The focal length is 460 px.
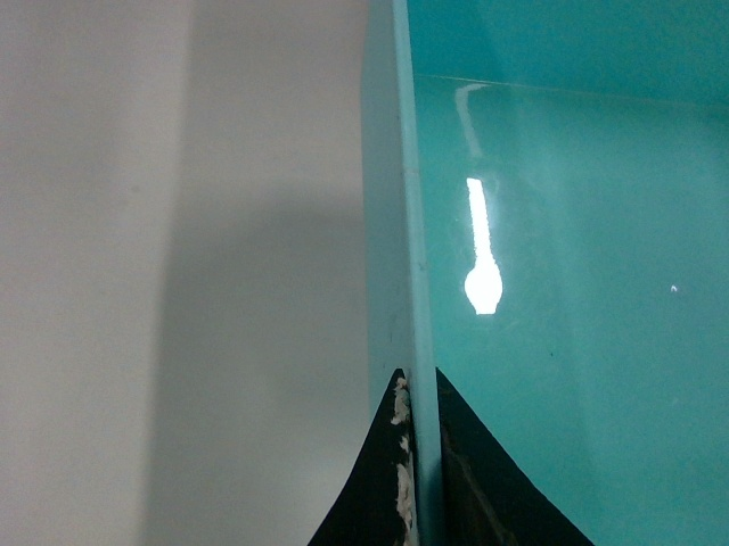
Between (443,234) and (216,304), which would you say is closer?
(443,234)

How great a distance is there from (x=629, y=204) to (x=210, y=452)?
9.54 inches

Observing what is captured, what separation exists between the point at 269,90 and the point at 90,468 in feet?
0.824

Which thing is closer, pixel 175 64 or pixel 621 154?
pixel 621 154

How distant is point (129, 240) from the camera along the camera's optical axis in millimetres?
265

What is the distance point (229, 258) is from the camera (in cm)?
27.0

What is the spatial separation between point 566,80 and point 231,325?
0.218 meters

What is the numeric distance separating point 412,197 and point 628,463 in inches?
6.55

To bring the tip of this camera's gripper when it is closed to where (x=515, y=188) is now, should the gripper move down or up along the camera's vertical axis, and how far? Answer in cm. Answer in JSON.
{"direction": "up", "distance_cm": 6.7}

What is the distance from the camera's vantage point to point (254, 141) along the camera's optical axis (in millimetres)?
303

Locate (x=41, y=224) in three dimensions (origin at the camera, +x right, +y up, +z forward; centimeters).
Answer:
(-18.8, 3.3, 26.1)

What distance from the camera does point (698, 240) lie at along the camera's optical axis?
0.753 ft

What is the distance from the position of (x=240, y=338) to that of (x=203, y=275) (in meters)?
0.043

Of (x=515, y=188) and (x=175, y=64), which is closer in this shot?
(x=515, y=188)

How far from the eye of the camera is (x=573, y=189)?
22.2cm

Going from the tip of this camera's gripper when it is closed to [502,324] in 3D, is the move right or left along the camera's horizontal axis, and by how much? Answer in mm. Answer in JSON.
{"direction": "right", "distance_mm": 46}

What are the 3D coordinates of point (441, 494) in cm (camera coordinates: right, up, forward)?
(1.1, -3.5, 7.6)

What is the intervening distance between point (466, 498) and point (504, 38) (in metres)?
0.204

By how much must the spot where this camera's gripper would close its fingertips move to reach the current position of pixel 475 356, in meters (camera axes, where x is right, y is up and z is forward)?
(0.033, -0.008, 0.087)

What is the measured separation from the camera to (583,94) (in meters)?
0.238

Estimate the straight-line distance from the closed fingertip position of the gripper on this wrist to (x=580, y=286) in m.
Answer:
0.139

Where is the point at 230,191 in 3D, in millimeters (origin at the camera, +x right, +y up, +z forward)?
(-89, 57, 287)

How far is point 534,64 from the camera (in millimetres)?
222

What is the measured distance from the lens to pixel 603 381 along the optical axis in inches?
7.73

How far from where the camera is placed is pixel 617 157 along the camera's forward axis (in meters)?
0.233
